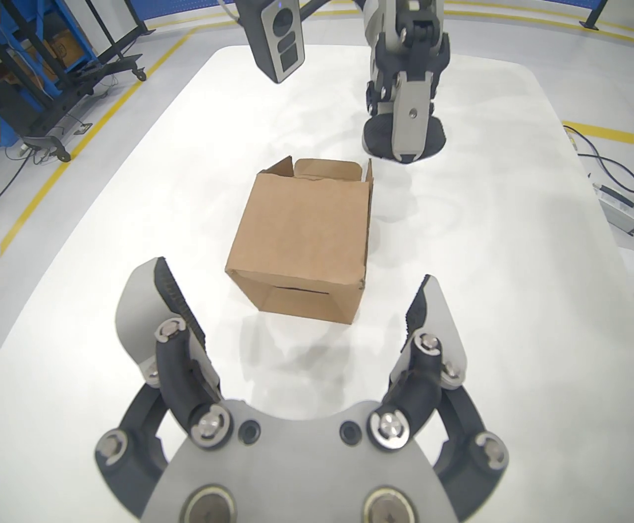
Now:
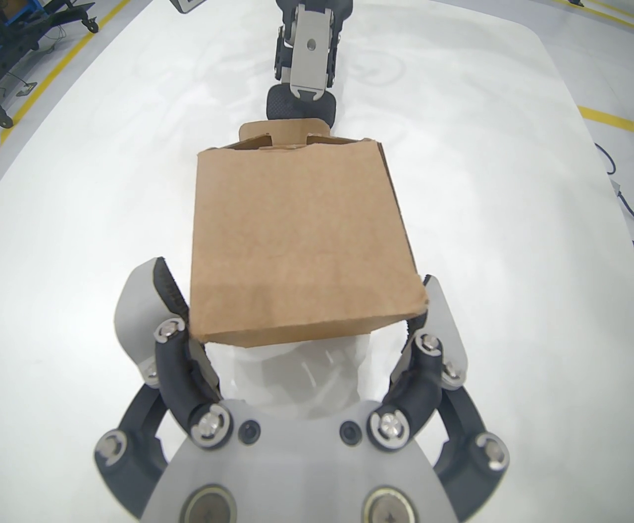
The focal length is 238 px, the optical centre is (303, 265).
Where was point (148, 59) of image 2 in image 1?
[205, 115]
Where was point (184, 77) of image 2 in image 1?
[234, 129]
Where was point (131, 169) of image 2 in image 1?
[195, 198]
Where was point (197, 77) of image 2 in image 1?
[243, 128]
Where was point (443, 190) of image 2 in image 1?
[438, 210]
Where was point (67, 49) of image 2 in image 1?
[118, 95]
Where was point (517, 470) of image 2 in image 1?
[504, 435]
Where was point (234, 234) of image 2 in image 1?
[281, 235]
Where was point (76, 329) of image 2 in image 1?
hidden
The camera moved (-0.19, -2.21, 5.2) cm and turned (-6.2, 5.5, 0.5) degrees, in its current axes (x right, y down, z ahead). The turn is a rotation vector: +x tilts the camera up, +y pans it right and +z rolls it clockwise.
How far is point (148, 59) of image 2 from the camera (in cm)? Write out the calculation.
Same point in image 1: (205, 115)
Lens distortion: too large to triangulate
Depth by eye ~ 26.1 cm
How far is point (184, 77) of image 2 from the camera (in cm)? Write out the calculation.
Same point in image 1: (234, 129)
Lens distortion: too large to triangulate
Depth by eye ~ 24.7 cm
